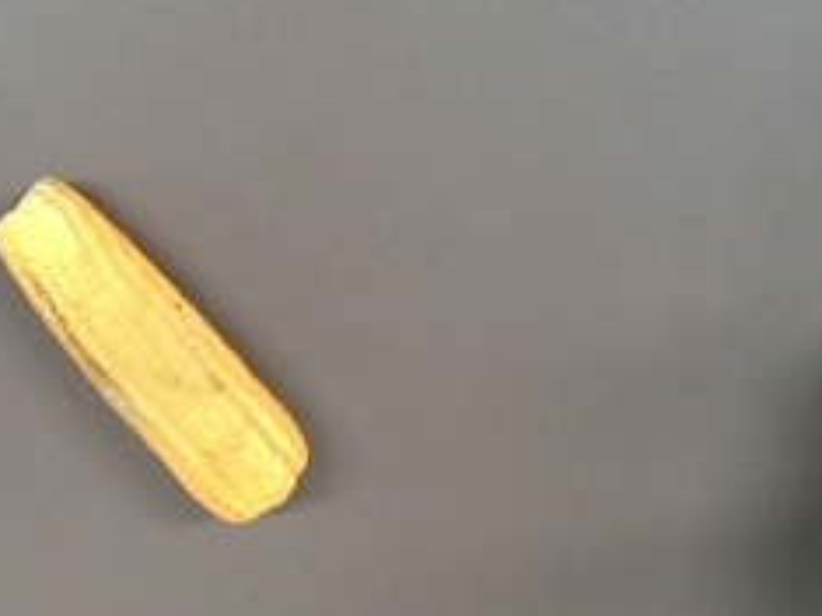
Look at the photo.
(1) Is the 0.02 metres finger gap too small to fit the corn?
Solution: Yes
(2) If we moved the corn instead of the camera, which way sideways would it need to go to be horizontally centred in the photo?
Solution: Right
